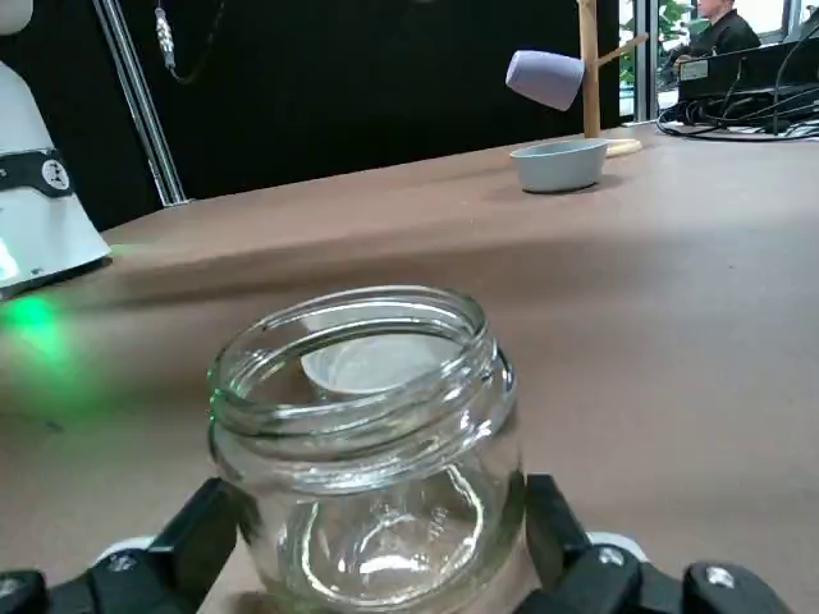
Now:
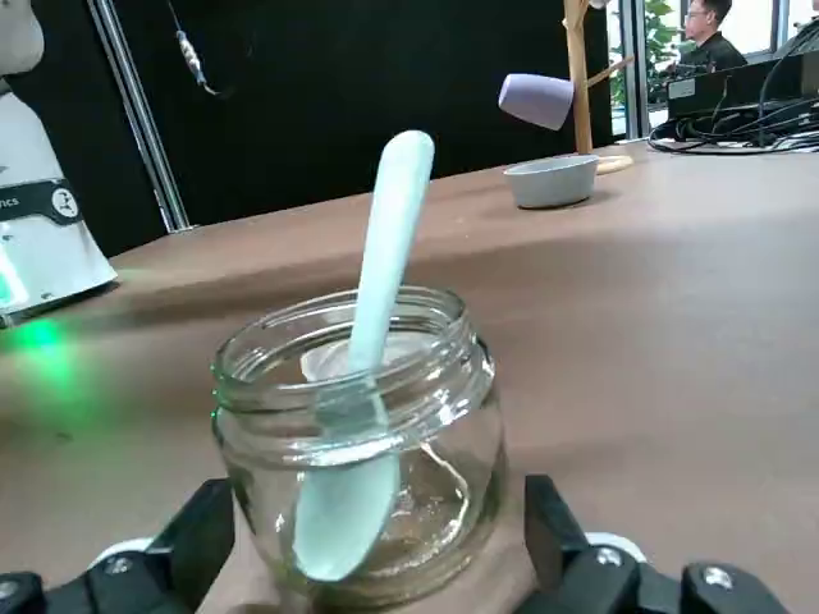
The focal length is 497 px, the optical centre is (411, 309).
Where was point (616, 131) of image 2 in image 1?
[623, 111]
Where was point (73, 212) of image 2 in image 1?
[64, 185]
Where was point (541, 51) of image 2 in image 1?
[550, 25]
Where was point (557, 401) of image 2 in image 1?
[571, 407]
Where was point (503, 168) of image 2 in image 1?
[508, 149]
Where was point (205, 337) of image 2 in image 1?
[202, 321]
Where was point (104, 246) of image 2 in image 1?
[96, 219]
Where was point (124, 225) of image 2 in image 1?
[118, 197]
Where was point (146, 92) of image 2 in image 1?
[140, 59]
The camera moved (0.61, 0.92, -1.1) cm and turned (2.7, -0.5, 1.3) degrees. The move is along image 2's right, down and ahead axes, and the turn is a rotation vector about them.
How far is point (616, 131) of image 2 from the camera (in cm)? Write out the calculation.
Same point in image 1: (623, 111)
Lens distortion: small
With the camera's turn undone = (623, 111) rotated by (-2.7, 0.5, -1.3) degrees = (620, 132)
Parallax in x = 620 - 616 = 4 px, too small to triangulate
Depth ~ 123.4 cm
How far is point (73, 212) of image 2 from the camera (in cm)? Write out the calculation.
Same point in image 1: (64, 185)
Lens distortion: small
With the camera's turn undone = (64, 185) rotated by (-2.7, 0.5, -1.3) degrees = (71, 218)
Parallax in y = 218 - 212 = 6 px, too small to triangulate
Depth ~ 63.4 cm
